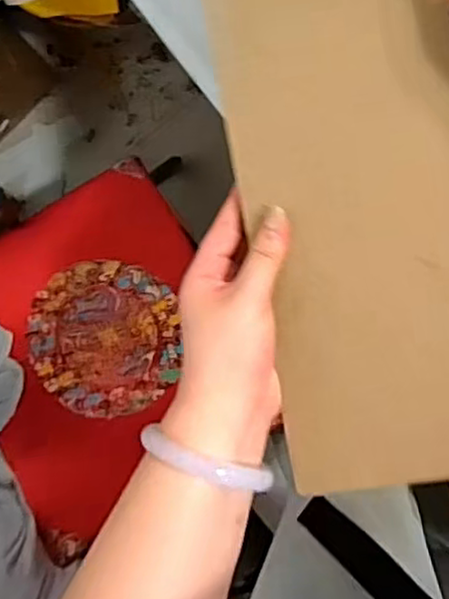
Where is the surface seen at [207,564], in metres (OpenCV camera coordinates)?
(-0.007, 0.146, 0.418)

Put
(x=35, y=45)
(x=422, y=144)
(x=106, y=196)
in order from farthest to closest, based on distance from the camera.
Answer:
(x=35, y=45), (x=106, y=196), (x=422, y=144)

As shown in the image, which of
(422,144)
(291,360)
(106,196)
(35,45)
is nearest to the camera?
(422,144)

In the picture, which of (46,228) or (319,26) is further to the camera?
(46,228)

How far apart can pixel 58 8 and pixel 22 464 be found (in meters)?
0.68

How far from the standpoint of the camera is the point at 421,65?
0.40m

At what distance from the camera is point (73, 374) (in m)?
1.02

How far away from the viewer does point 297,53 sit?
41.7 cm

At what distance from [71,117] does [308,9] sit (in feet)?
3.35

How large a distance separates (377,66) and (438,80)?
1.62 inches

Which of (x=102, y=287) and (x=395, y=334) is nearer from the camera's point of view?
(x=395, y=334)

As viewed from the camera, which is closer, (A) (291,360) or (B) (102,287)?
(A) (291,360)

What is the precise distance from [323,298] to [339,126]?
0.11 meters

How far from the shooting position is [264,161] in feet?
1.43

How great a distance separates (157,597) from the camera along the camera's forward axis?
404mm

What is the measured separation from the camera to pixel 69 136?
136.4 cm

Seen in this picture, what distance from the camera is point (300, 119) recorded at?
425 mm

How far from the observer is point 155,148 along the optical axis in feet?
4.42

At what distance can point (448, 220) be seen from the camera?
40.2 cm

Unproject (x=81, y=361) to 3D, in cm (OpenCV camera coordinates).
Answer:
(-20.0, 7.9, 101.3)

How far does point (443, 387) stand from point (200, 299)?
16.1 cm

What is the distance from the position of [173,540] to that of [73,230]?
2.096ft

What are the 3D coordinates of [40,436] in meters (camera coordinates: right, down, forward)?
(-0.254, 0.182, 1.031)
